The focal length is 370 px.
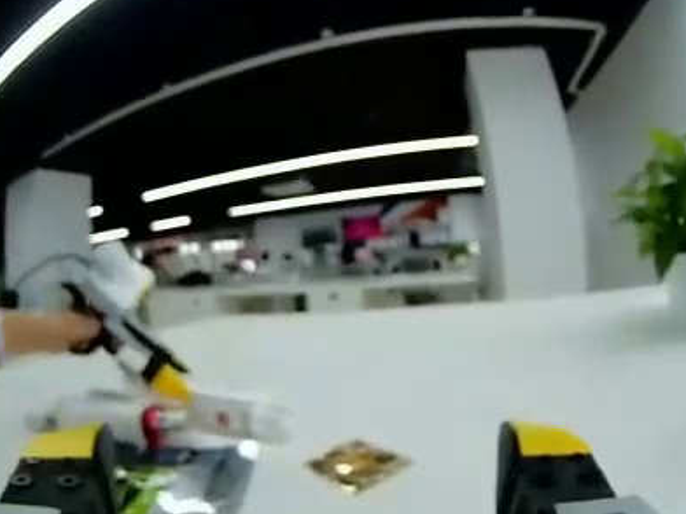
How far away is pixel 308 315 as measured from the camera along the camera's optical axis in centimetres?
119.2

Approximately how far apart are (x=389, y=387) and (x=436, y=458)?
0.193 meters

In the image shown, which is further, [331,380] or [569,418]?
[331,380]

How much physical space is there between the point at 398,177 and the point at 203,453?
4936 mm

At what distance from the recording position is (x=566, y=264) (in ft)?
8.421

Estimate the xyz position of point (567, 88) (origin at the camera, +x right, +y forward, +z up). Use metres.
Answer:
(2.613, 3.368, 1.925)

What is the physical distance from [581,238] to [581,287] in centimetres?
38.6

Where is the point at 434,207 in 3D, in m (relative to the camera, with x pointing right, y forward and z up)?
(1.252, 4.920, 0.677)

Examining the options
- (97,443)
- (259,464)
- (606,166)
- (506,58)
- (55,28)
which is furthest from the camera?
(606,166)

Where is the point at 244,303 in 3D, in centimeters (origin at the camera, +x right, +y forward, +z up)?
(-85.3, 312.0, -40.2)

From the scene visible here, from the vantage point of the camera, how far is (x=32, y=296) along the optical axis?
10.293 ft

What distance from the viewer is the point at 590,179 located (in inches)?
132.73

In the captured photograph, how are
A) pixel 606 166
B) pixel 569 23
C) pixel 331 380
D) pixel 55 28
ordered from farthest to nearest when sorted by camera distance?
pixel 606 166
pixel 569 23
pixel 55 28
pixel 331 380

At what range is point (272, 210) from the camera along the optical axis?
509.5 centimetres

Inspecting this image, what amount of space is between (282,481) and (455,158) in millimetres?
5084

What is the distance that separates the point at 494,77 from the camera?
8.837 ft

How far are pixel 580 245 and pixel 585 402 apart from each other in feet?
9.169

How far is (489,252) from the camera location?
3114mm

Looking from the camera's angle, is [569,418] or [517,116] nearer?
[569,418]

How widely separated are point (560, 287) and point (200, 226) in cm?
471.0

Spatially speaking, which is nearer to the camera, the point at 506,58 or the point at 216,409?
the point at 216,409

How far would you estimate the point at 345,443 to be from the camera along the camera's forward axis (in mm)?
303

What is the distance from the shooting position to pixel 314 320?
3.558 ft
